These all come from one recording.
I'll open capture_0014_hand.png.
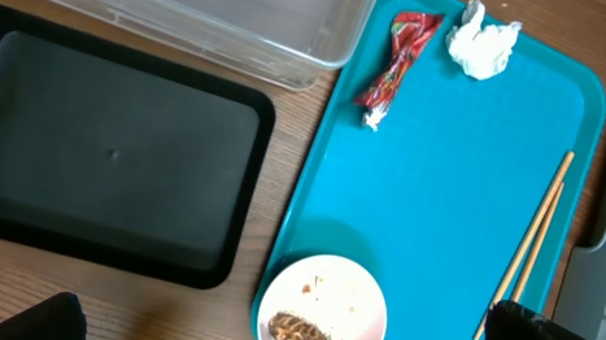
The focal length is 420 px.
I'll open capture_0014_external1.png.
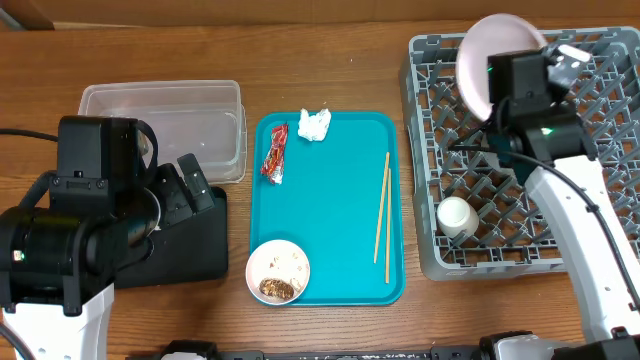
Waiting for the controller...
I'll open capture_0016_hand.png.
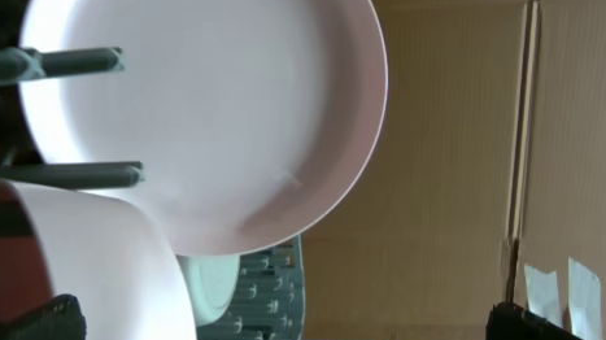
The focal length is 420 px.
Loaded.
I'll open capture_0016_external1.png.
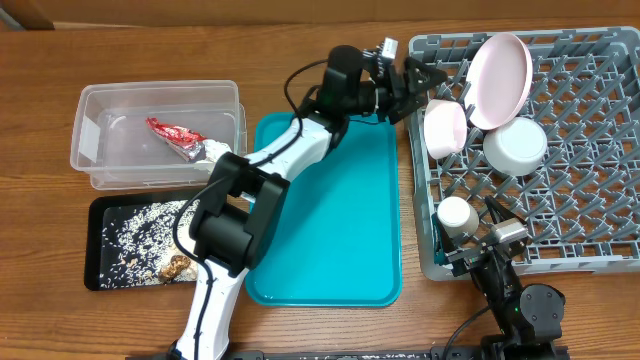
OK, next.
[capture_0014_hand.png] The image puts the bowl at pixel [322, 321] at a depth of 41.2 cm.
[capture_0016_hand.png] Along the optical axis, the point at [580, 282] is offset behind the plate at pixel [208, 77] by 48.9 cm.
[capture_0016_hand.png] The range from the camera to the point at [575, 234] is 69.7 cm.
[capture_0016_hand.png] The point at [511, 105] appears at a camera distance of 65.6 cm.
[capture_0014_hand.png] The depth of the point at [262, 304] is 38.7 cm.
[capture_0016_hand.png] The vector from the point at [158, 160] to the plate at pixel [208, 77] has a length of 5.4 cm.
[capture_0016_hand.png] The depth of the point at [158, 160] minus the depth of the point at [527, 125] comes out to -42.9 cm.
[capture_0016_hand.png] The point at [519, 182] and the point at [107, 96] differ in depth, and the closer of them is the point at [107, 96].
